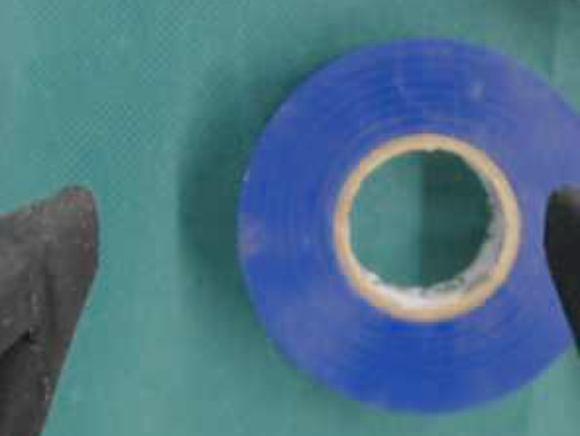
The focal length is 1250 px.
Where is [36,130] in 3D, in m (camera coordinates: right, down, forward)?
(-0.052, -0.018, 0.259)

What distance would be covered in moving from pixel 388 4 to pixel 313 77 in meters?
0.03

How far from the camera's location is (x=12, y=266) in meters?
0.13

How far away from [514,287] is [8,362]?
131 mm

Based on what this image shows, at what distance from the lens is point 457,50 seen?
241 millimetres

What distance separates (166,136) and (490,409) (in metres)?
0.09

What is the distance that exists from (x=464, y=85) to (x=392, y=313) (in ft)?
0.15

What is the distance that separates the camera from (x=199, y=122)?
0.854 ft

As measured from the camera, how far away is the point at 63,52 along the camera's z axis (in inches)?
10.13

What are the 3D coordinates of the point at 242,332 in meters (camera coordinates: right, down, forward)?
(-0.010, 0.024, 0.267)

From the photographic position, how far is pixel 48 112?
259mm

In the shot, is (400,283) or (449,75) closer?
(449,75)

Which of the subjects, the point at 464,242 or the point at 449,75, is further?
the point at 464,242

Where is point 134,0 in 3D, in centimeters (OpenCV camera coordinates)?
(-3.2, -4.5, 25.6)

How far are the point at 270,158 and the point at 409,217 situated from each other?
0.122ft

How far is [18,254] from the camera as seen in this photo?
0.434ft

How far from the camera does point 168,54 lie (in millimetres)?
258

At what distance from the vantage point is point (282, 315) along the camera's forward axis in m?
0.25

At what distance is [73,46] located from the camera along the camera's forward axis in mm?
257
